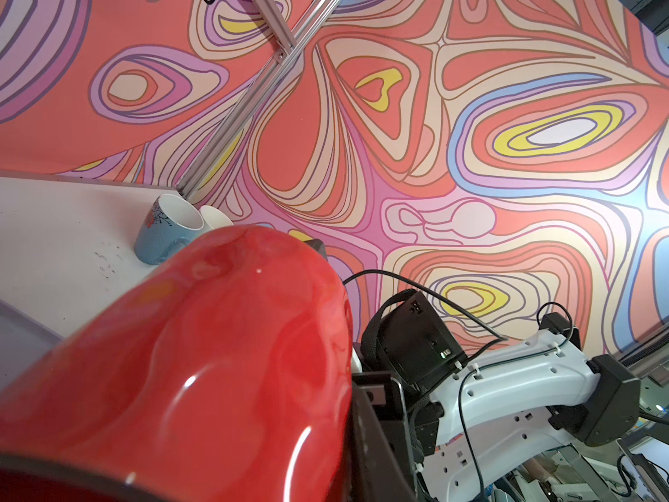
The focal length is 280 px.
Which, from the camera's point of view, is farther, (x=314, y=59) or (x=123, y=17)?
(x=314, y=59)

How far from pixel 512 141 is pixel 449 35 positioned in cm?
25.8

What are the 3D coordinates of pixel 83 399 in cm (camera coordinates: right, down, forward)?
(-4.4, 2.4, 4.8)

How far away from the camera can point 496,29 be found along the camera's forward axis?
23.60 inches

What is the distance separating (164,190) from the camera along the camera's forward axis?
72.3 centimetres

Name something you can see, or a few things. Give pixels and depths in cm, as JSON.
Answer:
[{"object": "red mug", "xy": [207, 369], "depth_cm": 5.6}, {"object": "light blue mug", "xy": [163, 235], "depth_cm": 45.5}]

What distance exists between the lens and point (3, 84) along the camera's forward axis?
1.166 feet

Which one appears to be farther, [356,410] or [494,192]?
[494,192]

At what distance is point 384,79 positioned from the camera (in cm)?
65.7

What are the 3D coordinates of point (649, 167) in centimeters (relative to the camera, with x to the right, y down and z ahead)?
(63.9, -15.8, 58.2)

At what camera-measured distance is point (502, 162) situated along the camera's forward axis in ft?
2.06

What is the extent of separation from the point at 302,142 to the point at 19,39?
490 mm

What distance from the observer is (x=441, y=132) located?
0.65 meters

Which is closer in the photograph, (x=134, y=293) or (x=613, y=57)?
(x=134, y=293)

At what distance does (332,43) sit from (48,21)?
52.3cm

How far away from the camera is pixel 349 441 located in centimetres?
7.1

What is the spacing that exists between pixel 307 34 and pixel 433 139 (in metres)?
0.39

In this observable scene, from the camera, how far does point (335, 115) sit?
689mm
